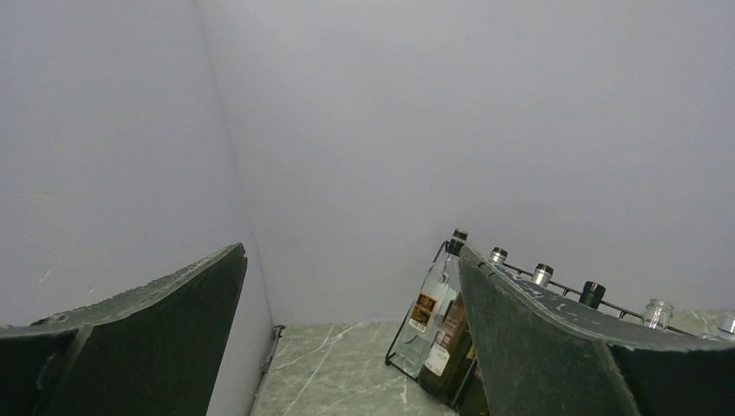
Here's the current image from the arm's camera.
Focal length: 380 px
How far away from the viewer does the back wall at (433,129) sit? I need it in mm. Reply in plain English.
About 722 mm.
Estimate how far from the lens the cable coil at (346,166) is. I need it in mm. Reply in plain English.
This image doesn't seem to have a cable coil in it.
